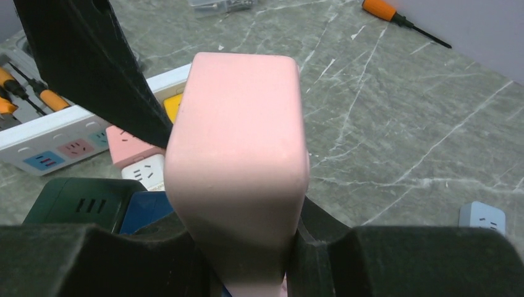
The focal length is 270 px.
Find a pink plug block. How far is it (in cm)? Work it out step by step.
Pixel: (237, 168)
Opposite edges: (164, 172), (308, 178)
Span in pixels = √((308 − 164)² + (178 − 172)²) = 144 px
Physical span ≈ 2.9 cm
Depth = focal length × physical span / span in pixels = 270 × 2.9 / 144 = 5.4 cm
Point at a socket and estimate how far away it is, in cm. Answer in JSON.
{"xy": [77, 148], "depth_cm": 37.6}
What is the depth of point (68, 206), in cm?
14.9
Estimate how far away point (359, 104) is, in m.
0.45
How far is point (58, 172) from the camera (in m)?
0.40
